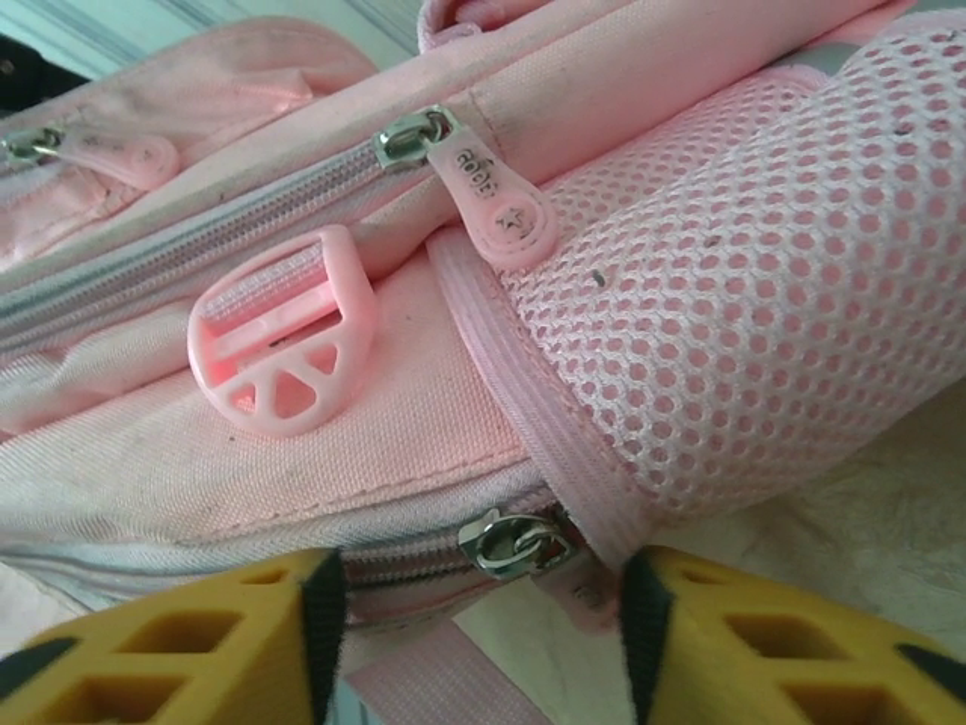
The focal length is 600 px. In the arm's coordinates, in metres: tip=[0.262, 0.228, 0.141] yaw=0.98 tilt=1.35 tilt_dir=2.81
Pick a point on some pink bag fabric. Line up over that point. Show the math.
Pink bag fabric: at (743, 305)
Spot straight below the gripper: (506, 581)
Error right in the image: about 0.049 m
Error up in the image: about 0.027 m
Image right, in the arm's axes = (cos(yaw), sin(yaw)) = (cos(0.98), sin(0.98)) = (0.557, 0.830)
Image up, in the arm's axes = (-sin(yaw), cos(yaw)) = (-0.830, 0.557)
Move = error right * image right + error up * image up = 0.049 * (0.557, 0.830) + 0.027 * (-0.830, 0.557) = (0.005, 0.056) m
Goal = tip + move = (0.262, 0.228) + (0.005, 0.056) = (0.267, 0.284) m
Length of the move = sqrt(0.005^2 + 0.056^2) = 0.056 m
Already lined up (within 0.02 m)? 0.056 >= 0.02, so no
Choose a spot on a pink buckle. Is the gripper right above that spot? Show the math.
Pink buckle: at (276, 385)
Spot straight below the gripper: (506, 581)
Error right in the image: about -0.021 m
Error up in the image: about 0.033 m
Image right, in the arm's axes = (cos(yaw), sin(yaw)) = (cos(0.98), sin(0.98)) = (0.557, 0.830)
Image up, in the arm's axes = (-sin(yaw), cos(yaw)) = (-0.830, 0.557)
Move = error right * image right + error up * image up = -0.021 * (0.557, 0.830) + 0.033 * (-0.830, 0.557) = (-0.039, 0.001) m
Goal = tip + move = (0.262, 0.228) + (-0.039, 0.001) = (0.223, 0.229) m
Length of the move = sqrt((-0.039)^2 + 0.001^2) = 0.039 m
Lined up (within 0.02 m)? 0.039 >= 0.02, so no
